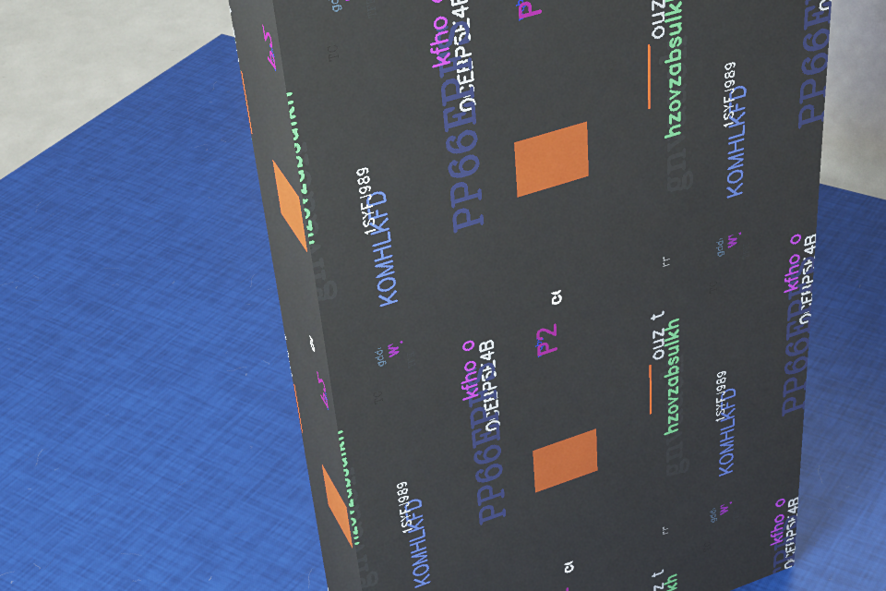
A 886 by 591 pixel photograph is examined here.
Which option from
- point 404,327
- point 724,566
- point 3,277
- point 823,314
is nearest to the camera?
point 404,327

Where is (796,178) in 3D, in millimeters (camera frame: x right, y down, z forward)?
(120, -40, 556)

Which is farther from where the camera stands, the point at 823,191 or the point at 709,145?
the point at 823,191

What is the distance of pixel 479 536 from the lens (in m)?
0.59

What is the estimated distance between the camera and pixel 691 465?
0.61 meters

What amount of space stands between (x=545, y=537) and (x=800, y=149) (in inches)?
6.65

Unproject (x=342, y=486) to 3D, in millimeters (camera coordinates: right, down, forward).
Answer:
(-34, 65, 553)

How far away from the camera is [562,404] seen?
0.57 m

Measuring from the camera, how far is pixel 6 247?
0.91 m

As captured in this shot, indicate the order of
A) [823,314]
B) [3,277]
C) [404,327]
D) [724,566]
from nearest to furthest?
[404,327] → [724,566] → [823,314] → [3,277]

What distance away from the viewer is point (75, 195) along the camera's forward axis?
0.95 metres

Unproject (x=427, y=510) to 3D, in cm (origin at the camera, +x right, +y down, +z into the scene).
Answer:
(-0.5, 7.5, 56.9)

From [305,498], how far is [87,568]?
0.10 m

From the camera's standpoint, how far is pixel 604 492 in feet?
1.97

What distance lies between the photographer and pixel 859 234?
859 millimetres

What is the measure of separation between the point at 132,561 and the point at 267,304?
188 millimetres

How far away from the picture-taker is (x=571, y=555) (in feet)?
2.01

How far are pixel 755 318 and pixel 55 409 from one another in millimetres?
368

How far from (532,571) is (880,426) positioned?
21.3 centimetres

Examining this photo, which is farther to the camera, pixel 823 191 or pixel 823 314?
pixel 823 191

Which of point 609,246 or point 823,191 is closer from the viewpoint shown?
point 609,246

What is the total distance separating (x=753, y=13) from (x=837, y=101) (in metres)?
0.43

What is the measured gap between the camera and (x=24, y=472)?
0.76 meters
